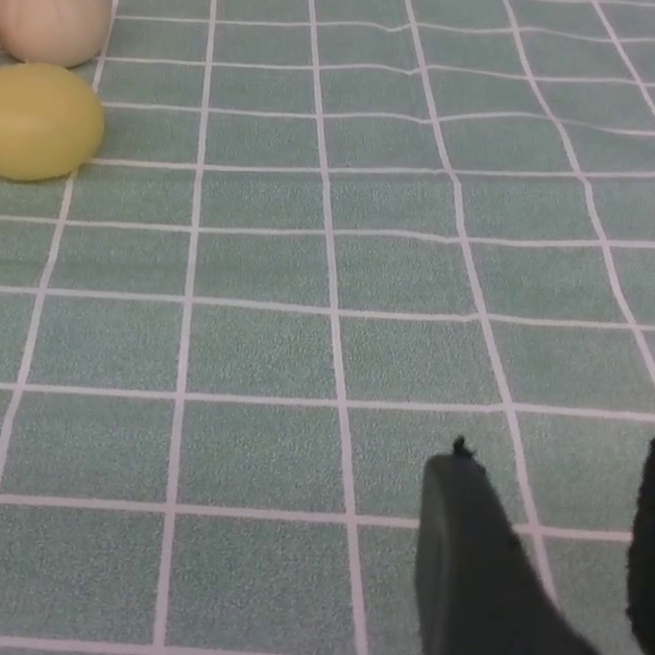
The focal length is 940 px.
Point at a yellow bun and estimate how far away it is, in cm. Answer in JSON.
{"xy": [30, 120], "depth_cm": 34.1}
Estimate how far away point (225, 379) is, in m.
0.278
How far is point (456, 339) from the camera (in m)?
0.278
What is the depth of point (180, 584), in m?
0.231
